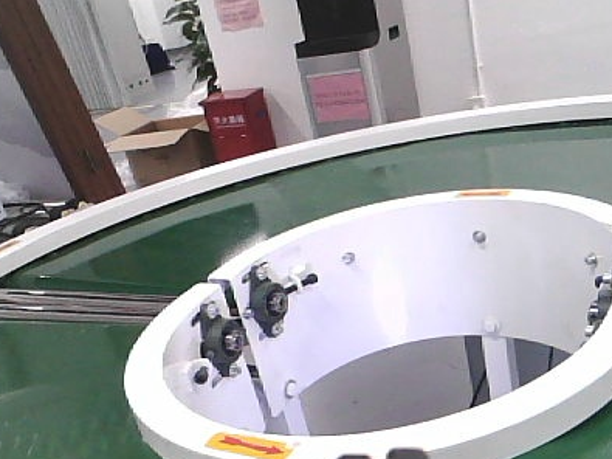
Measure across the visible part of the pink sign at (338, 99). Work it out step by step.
True size ≈ 20.3 cm
Edge pixels: (336, 74), (341, 120)
Size in pixels = √((341 − 336)² + (120 − 74)²) = 46 px
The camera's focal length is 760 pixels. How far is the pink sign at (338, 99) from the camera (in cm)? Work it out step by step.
Distance from the camera = focal length × true size ÷ size in pixels = 760 × 20.3 ÷ 46 = 335.4 cm
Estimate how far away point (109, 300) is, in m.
1.114
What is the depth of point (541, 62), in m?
3.468
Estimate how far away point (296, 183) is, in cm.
147.5
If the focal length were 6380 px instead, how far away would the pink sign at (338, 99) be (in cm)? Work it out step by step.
Distance from the camera = focal length × true size ÷ size in pixels = 6380 × 20.3 ÷ 46 = 2815.5 cm
